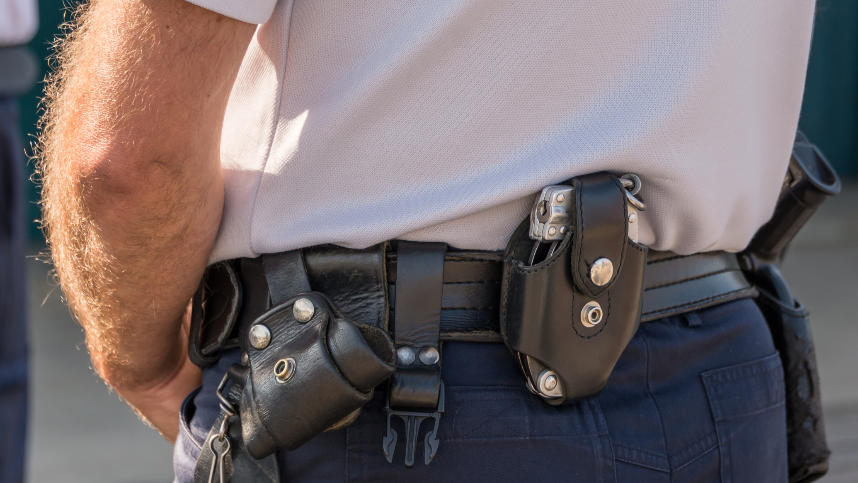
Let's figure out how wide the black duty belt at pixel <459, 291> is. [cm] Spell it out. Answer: five centimetres
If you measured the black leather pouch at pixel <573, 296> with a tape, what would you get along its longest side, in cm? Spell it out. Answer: thirteen centimetres
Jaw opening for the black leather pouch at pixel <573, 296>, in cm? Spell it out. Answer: eight centimetres
